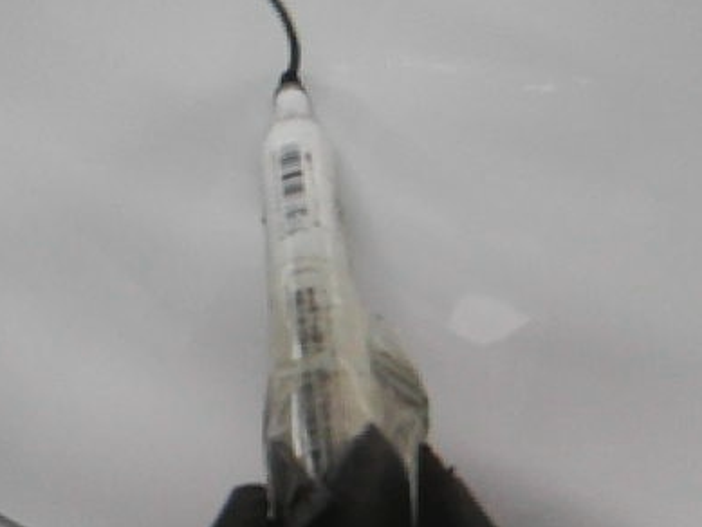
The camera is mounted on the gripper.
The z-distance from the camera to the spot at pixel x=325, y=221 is 16 cm.
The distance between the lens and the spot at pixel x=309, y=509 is 10 cm.
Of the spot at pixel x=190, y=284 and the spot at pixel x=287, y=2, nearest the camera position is the spot at pixel x=287, y=2.
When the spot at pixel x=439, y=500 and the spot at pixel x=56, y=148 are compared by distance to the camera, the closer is the spot at pixel x=439, y=500.
